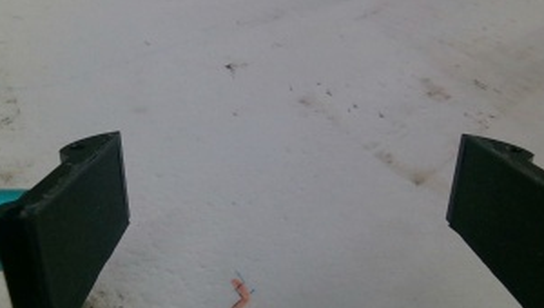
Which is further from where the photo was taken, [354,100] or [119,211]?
[354,100]

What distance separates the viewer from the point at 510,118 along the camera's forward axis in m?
0.216

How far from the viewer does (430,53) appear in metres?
0.261

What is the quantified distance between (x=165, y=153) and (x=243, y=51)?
0.099 m

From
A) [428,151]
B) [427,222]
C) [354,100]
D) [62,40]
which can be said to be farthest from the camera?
[62,40]

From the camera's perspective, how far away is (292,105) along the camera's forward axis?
8.19 inches

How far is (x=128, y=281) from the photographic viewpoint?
13.0 centimetres

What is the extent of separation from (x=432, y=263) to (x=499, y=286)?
23 millimetres

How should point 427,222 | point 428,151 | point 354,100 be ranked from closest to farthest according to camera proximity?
point 427,222, point 428,151, point 354,100

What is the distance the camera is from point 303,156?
18.1 cm

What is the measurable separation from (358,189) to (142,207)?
8.9 centimetres

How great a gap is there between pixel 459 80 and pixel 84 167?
0.225 metres

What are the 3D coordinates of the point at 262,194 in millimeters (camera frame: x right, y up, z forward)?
(-4, -17, 162)

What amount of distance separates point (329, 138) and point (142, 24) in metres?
0.156

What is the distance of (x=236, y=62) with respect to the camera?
234 mm

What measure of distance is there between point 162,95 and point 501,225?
6.53 inches

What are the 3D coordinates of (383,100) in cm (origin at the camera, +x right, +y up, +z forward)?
(6.1, 2.9, 21.8)

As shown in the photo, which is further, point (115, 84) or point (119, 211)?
point (115, 84)

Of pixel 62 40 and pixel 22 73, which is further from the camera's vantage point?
pixel 62 40

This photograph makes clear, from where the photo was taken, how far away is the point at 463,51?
0.266 m

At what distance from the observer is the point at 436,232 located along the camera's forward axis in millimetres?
156

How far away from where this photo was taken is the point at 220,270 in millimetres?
136

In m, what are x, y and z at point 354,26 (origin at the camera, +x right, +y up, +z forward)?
(0.058, 0.091, 0.282)
